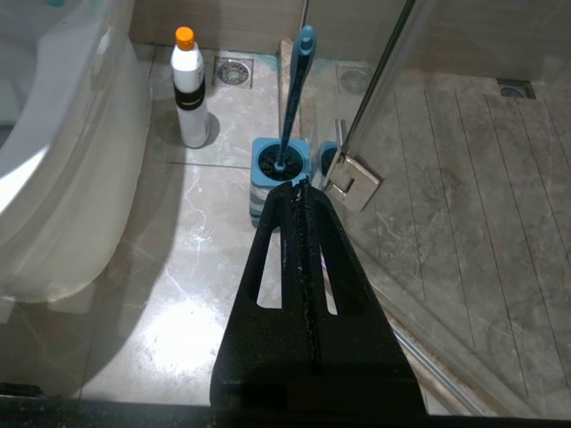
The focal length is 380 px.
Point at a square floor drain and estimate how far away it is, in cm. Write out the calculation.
Location: (231, 75)
Edges: (213, 71), (251, 74)
Apparent span = sqrt((251 - 213)^2 + (74 - 71)^2) = 38 px
True span ≈ 9.4 cm
Depth = focal length * true span / apparent span = 380 * 9.4 / 38 = 94.0 cm
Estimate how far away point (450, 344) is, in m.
0.68
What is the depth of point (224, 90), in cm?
91.7
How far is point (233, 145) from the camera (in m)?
0.85
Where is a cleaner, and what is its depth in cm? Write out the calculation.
Location: (187, 61)
Edges: (174, 89), (204, 85)
Apparent span = sqrt((204 - 174)^2 + (89 - 85)^2) = 30 px
True span ≈ 5.5 cm
Depth = focal length * true span / apparent span = 380 * 5.5 / 30 = 69.7 cm
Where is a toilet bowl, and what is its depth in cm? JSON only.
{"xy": [15, 100], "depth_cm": 55.5}
